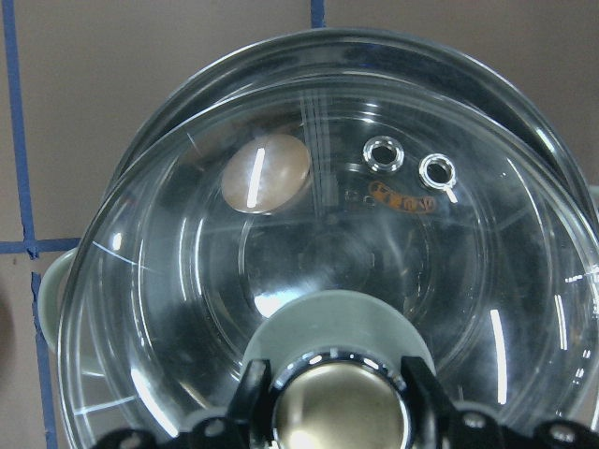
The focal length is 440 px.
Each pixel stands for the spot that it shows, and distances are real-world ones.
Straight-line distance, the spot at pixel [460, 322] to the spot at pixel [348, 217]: 9.5 cm.
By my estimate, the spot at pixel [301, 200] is 27.0 cm from the camera.
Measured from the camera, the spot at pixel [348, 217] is 27.9 cm away.
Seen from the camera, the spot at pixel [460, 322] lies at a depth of 27.2 cm.
